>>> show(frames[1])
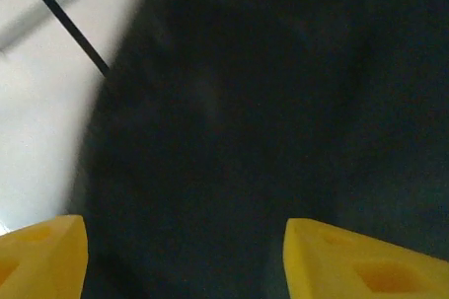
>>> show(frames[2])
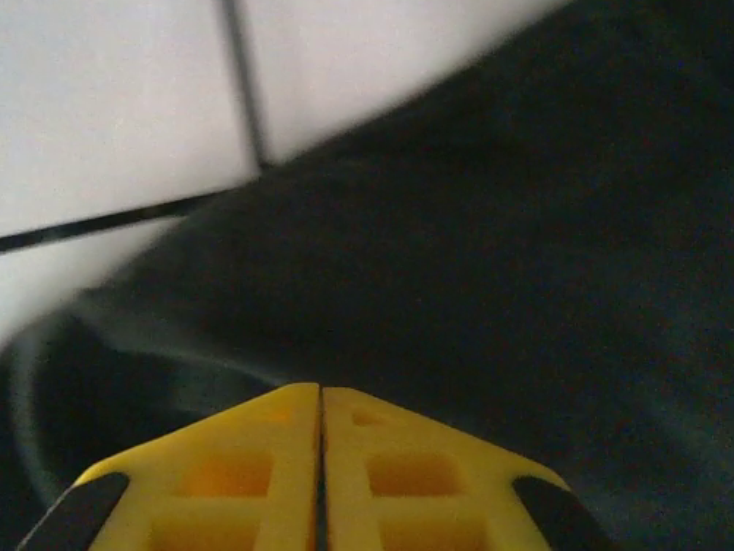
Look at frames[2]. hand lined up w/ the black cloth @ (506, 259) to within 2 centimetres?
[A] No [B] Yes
A

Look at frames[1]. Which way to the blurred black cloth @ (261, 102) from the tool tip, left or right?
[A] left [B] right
B

